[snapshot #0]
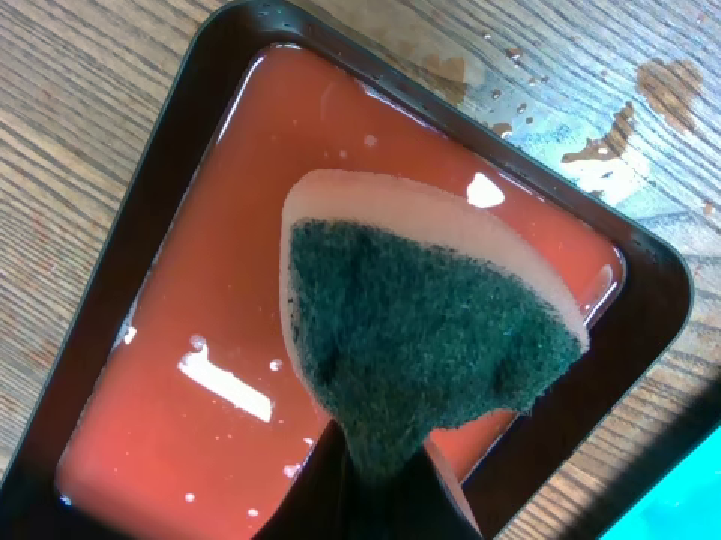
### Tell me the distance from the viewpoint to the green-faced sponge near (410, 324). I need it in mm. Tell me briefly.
Looks like 75 millimetres.

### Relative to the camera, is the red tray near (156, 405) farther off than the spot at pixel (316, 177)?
yes

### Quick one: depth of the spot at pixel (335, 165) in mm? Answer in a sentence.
The depth is 195 millimetres.

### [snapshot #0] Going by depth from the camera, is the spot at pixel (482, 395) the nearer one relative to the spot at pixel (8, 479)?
yes

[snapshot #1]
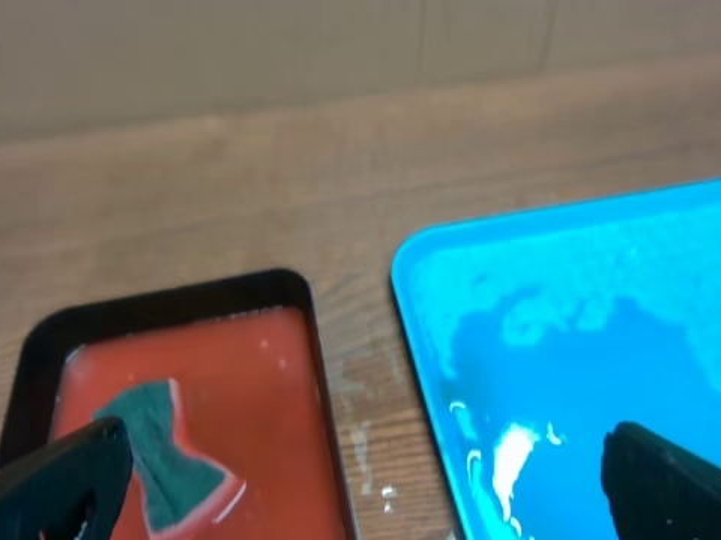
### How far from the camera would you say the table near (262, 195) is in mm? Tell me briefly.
449 millimetres or so.

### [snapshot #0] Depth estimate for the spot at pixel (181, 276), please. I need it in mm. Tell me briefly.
Roughly 214 millimetres.

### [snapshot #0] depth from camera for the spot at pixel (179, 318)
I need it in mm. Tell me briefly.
Roughly 220 millimetres from the viewpoint.

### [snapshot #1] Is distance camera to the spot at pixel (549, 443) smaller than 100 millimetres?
no

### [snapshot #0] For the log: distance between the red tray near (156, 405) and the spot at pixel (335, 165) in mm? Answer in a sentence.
They're about 144 millimetres apart.

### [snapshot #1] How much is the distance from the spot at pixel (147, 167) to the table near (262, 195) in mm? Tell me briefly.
~128 millimetres

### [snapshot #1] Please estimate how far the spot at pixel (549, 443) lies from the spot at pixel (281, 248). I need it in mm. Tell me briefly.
~246 millimetres

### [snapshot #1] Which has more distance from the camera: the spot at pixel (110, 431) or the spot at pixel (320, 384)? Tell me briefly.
Looks like the spot at pixel (320, 384).

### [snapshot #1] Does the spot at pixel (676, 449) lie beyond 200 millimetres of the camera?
no

